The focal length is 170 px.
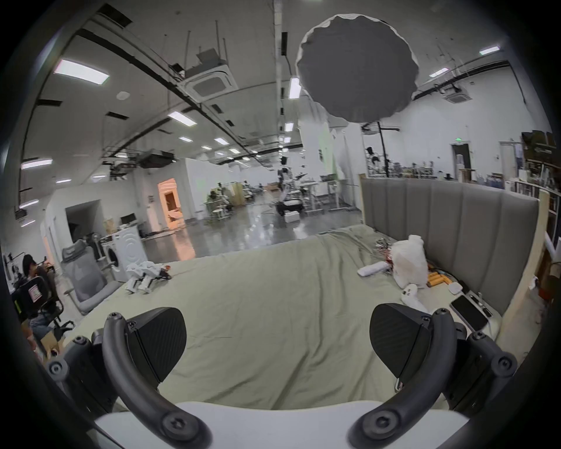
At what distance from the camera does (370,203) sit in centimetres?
101.3

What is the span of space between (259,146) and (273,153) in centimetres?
84.8

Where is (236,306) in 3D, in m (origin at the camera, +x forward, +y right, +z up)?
(0.604, -0.179, -0.327)

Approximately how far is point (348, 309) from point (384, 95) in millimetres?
1264

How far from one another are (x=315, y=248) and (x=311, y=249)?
22 millimetres

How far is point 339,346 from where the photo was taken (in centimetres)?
35.0

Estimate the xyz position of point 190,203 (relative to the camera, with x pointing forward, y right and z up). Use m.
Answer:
(6.472, -3.890, 0.914)

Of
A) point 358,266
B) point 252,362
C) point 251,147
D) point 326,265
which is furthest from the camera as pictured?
point 251,147

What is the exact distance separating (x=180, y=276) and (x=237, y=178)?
694.2 centimetres

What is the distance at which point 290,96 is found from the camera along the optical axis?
3.934 m

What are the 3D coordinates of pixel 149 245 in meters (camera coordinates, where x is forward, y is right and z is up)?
(4.474, -4.474, -0.702)

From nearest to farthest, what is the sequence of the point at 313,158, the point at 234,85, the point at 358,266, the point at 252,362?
the point at 252,362 → the point at 358,266 → the point at 234,85 → the point at 313,158

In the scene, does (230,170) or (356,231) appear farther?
(230,170)

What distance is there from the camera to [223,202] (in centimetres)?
649.3

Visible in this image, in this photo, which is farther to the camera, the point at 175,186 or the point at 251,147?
the point at 251,147

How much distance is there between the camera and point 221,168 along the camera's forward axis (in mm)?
7065

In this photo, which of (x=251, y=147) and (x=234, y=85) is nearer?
(x=234, y=85)

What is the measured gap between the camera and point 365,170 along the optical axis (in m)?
2.451

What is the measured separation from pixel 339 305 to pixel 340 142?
3.793 metres

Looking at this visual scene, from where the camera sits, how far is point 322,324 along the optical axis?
1.451 ft

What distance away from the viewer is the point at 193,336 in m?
0.451

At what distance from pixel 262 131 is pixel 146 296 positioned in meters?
7.908

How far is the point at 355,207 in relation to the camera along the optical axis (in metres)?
3.467
